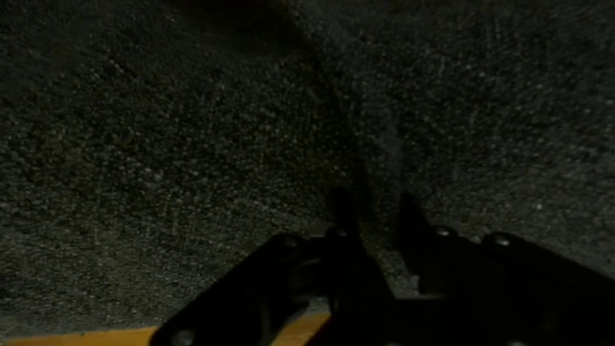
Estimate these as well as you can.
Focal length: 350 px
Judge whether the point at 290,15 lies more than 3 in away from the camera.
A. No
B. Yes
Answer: B. Yes
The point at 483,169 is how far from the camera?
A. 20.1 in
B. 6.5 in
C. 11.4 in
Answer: B. 6.5 in
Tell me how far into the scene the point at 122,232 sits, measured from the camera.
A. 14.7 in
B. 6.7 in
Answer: B. 6.7 in
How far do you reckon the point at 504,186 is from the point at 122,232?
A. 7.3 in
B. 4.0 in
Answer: A. 7.3 in
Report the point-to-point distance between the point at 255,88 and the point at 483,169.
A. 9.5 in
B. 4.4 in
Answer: B. 4.4 in
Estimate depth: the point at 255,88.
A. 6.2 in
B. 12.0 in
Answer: A. 6.2 in
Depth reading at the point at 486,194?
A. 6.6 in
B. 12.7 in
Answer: A. 6.6 in
